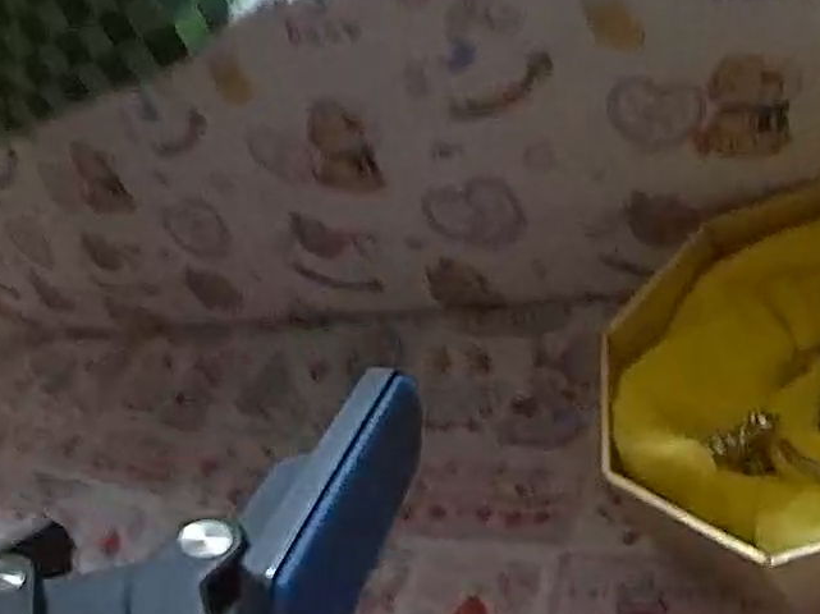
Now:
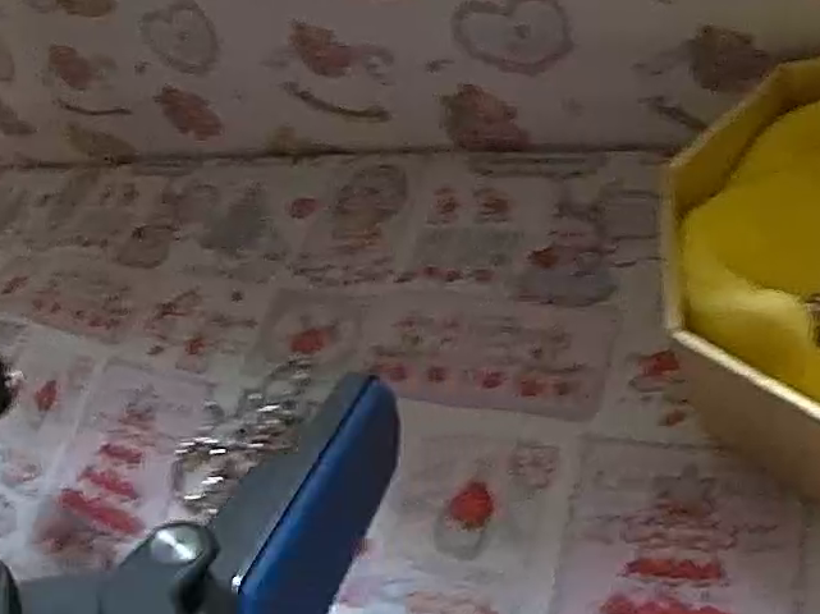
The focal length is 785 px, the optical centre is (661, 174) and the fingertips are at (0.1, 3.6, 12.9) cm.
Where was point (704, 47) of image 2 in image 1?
[639, 212]
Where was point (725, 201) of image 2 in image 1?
[661, 350]
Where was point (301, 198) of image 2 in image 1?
[317, 362]
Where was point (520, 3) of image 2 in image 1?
[475, 189]
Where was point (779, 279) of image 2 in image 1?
[700, 419]
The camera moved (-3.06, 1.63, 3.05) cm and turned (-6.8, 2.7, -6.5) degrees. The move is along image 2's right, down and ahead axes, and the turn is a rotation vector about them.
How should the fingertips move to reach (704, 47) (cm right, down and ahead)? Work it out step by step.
Match in image 1: (639, 212)
Lens distortion: small
With the camera's turn undone = (639, 212) rotated by (6.8, -2.7, 6.5) degrees = (603, 114)
Shift in x = 603 − 704 = -101 px
Pixels from centre = 603 − 661 = -58 px
Depth = (focal length × move right − pixels from centre × move ahead) ÷ shift = (785 × (-3.06) − (-58) × 3.05) ÷ (-101) = (-2402.1 − (-176.9)) ÷ (-101) = -2225.2 ÷ (-101) = 22.0 cm
Right of the camera = (x − centre x) × depth ÷ focal length = (704 − 661) × 22.0 ÷ 785 = 1.2 cm
Down from the camera = (y − centre y) × depth ÷ focal length = (47 − 174) × 22.0 ÷ 785 = -3.6 cm
Offset = (right, down, depth) − fingertips = (1.2, -3.6, 22.0) − (0.1, 3.6, 12.9) = (1.1, -7.2, 9.1) cm
Would closing now pinch that exact spot? no
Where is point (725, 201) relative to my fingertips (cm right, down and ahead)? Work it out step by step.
Match in image 1: (661, 350)
Lens distortion: small
With the camera's turn undone = (661, 350) rotated by (6.8, -2.7, 6.5) degrees = (610, 251)
Shift in x = 610 − 725 = -115 px
Pixels from centre = 610 − 661 = -51 px
Depth = (focal length × move right − pixels from centre × move ahead) ÷ shift = (785 × (-3.06) − (-51) × 3.05) ÷ (-115) = (-2402.1 − (-155.55)) ÷ (-115) = -2246.55 ÷ (-115) = 19.5 cm
Right of the camera = (x − centre x) × depth ÷ focal length = (725 − 661) × 19.5 ÷ 785 = 1.6 cm
Down from the camera = (y − centre y) × depth ÷ focal length = (201 − 174) × 19.5 ÷ 785 = 0.7 cm
Offset = (right, down, depth) − fingertips = (1.6, 0.7, 19.5) − (0.1, 3.6, 12.9) = (1.5, -2.9, 6.6) cm
Would closing now pinch that exact spot? no
